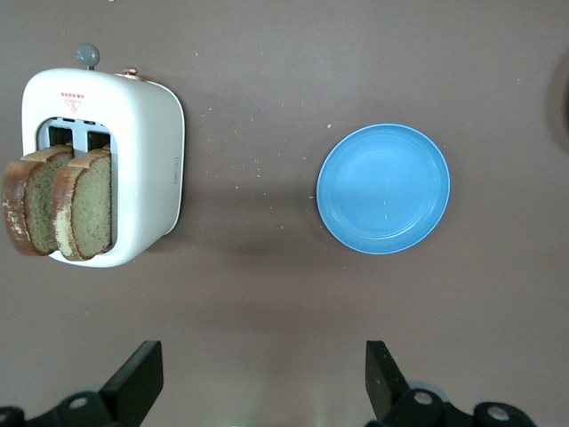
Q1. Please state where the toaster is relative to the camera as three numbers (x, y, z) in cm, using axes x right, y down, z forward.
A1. -20.9, -11.5, 35.7

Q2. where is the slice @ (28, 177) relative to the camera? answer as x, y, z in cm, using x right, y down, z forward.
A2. -23.8, -3.7, 31.4

